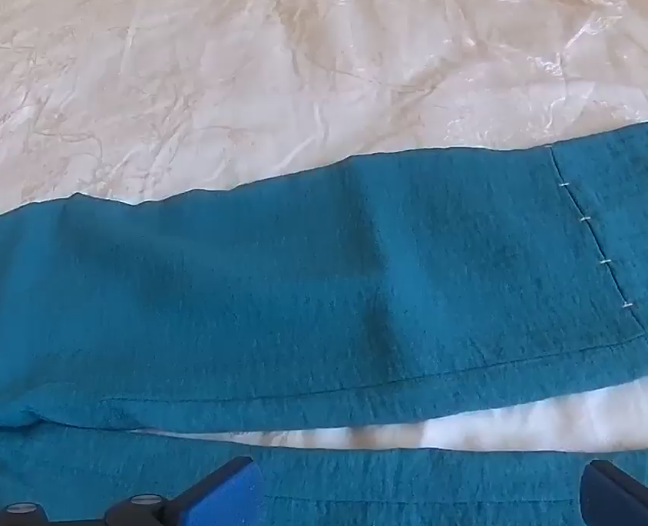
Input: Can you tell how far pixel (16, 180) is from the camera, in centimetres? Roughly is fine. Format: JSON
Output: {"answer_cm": 54}
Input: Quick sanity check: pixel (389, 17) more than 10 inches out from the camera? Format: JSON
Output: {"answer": true}
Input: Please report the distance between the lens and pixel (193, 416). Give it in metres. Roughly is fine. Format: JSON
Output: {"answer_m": 0.36}
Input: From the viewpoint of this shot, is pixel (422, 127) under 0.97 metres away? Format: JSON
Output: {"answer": true}
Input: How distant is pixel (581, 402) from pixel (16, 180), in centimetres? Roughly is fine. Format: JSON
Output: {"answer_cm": 56}
